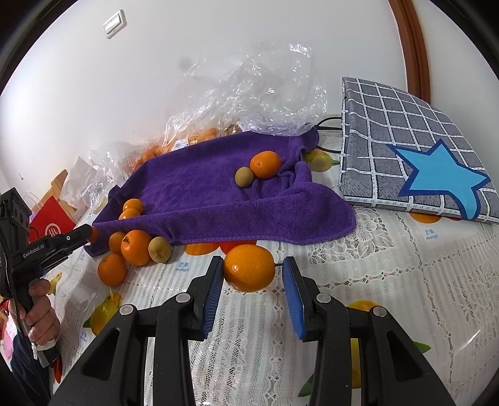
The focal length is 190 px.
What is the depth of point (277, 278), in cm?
14.6
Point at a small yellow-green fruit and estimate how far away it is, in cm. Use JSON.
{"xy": [245, 175], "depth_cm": 23.5}
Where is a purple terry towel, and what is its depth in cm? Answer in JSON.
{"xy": [189, 193], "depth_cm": 27.5}
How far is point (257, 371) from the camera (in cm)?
9.4
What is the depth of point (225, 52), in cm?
35.6
